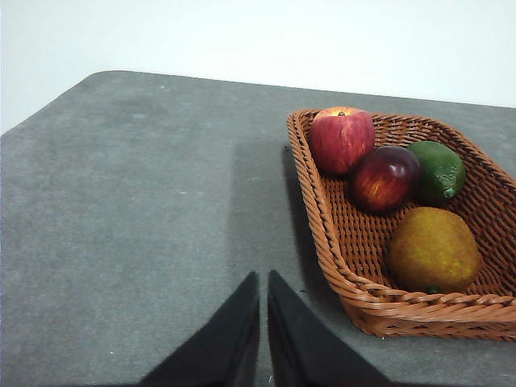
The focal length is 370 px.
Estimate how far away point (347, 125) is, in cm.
36.6
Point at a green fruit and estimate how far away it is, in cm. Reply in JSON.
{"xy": [437, 170], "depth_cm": 34.6}
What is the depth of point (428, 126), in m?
0.44
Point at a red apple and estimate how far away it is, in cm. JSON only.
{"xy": [342, 139], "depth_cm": 36.5}
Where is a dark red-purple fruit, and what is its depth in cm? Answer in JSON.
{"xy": [384, 178], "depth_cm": 32.4}
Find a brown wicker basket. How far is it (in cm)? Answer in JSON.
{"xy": [355, 278], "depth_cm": 20.4}
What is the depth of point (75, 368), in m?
0.21
